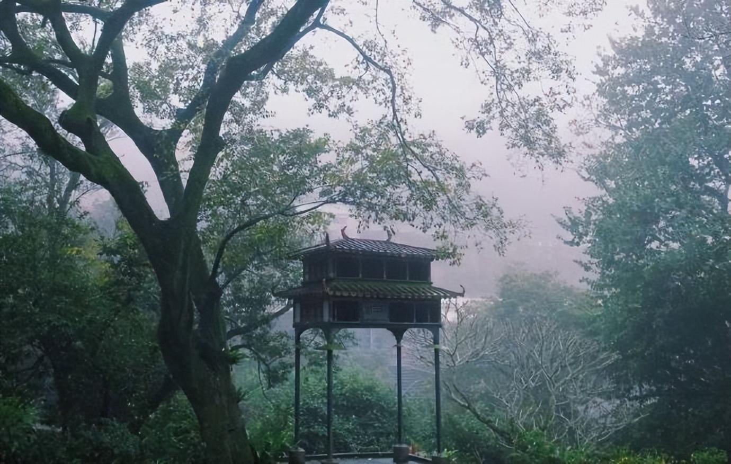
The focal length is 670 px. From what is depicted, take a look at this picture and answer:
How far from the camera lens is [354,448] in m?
16.5

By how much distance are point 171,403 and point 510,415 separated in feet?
24.4

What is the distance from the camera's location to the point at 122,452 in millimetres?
9203

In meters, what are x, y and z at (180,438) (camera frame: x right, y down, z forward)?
(-2.80, 3.12, 10.13)

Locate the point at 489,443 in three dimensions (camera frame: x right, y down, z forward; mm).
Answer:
(2724, 4630, 14688)

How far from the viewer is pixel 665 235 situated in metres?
17.7

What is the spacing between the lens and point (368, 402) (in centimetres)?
1828

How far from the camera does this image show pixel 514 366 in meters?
18.4

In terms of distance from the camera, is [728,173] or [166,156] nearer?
[166,156]

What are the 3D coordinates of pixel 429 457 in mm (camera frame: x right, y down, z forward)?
(1155, 4054, 12016)

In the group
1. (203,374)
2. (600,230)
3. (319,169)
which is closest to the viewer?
(203,374)

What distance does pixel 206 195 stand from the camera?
10133mm

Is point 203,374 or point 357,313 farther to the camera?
point 357,313

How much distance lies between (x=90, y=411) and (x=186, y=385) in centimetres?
278

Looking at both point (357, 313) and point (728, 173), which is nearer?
point (357, 313)

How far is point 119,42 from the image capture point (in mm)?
10820

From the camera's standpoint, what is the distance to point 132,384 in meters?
10.8

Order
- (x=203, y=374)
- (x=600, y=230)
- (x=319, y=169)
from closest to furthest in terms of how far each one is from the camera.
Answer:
1. (x=203, y=374)
2. (x=319, y=169)
3. (x=600, y=230)

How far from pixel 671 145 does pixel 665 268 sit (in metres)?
3.92

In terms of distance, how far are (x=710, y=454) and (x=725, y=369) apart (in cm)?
406

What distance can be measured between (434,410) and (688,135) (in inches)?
398

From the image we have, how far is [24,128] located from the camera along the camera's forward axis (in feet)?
26.2

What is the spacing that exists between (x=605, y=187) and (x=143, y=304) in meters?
14.0
